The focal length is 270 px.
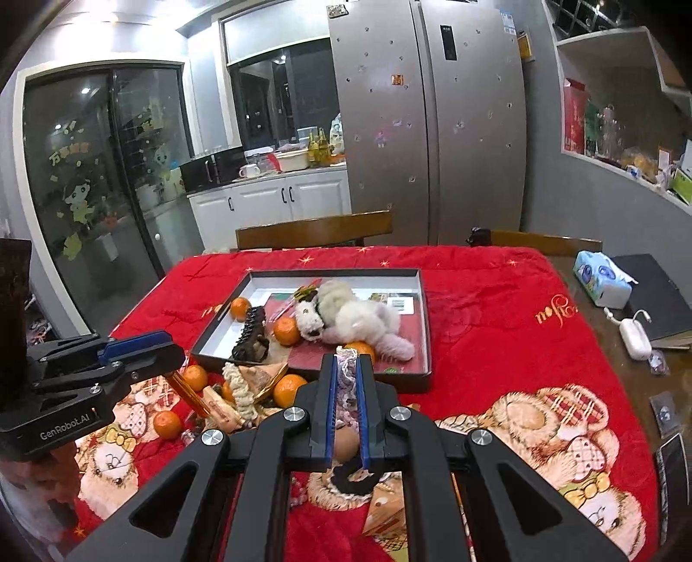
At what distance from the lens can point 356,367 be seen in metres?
0.110

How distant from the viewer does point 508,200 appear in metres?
1.083

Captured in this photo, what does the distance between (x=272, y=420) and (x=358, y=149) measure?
4.096ft

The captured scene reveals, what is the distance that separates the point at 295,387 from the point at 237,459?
0.671 ft

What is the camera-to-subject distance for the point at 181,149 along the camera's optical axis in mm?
1718

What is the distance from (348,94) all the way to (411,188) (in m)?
0.537

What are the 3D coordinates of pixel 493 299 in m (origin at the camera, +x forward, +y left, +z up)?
(0.390, -0.244, -0.009)

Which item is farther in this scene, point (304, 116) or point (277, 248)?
point (304, 116)

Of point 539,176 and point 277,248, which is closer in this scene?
point 277,248

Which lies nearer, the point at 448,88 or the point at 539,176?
the point at 448,88

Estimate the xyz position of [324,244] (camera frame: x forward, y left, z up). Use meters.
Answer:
(0.835, 0.065, 0.158)

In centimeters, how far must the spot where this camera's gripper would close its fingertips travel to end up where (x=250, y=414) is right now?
16.2

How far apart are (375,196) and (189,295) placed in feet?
3.231

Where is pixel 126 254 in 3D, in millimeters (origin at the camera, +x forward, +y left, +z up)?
(1359, 1505, 271)

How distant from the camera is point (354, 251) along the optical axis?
1.890 feet

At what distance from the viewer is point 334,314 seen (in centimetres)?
33.6

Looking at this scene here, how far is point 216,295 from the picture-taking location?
496mm

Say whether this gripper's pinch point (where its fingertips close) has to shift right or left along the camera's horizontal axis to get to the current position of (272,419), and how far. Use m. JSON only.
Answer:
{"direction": "left", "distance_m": 0.024}

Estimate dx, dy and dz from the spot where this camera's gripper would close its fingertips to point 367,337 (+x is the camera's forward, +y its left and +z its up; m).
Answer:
(0.172, -0.025, -0.014)

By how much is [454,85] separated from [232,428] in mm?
1345

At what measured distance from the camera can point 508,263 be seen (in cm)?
47.1

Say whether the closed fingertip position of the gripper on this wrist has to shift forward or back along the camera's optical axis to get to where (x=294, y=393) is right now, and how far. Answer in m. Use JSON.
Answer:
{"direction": "forward", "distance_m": 0.127}

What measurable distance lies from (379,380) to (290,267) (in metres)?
0.355

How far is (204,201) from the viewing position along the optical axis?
1780 millimetres

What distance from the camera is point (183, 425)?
261mm

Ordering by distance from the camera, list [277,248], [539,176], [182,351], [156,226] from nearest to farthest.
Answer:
1. [182,351]
2. [277,248]
3. [539,176]
4. [156,226]

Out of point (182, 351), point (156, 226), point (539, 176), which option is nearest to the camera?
point (182, 351)
